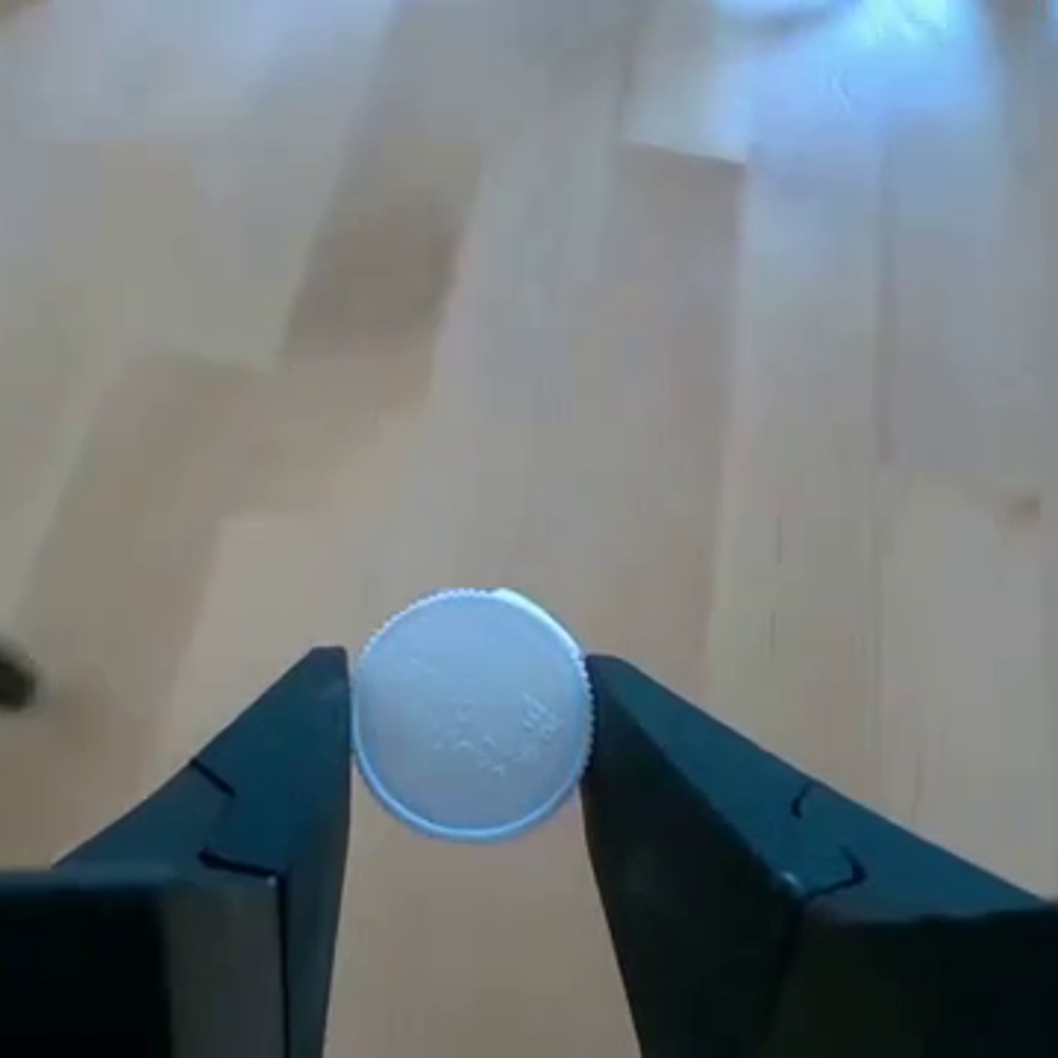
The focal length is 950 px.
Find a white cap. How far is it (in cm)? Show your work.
Location: (471, 692)
Edges: (473, 592), (473, 839)
Apparent size = 839 - 592 = 247 px
Actual size ≈ 2.6 cm
Distance = focal length · actual size / apparent size = 950 · 2.6 / 247 = 10.0 cm
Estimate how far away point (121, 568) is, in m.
0.273
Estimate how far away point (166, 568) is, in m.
0.273
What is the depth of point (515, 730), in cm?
10.1
